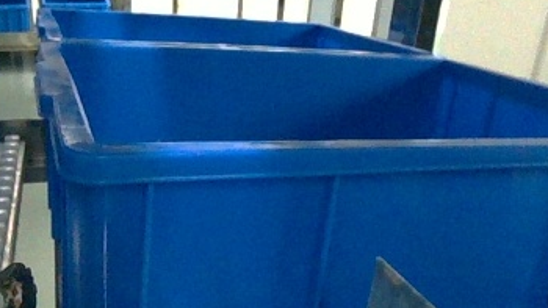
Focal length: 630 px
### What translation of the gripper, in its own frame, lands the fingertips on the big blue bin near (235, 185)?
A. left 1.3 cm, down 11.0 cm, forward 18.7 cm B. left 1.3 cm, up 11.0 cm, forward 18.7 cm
A

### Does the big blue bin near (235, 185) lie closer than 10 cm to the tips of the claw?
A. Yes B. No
B

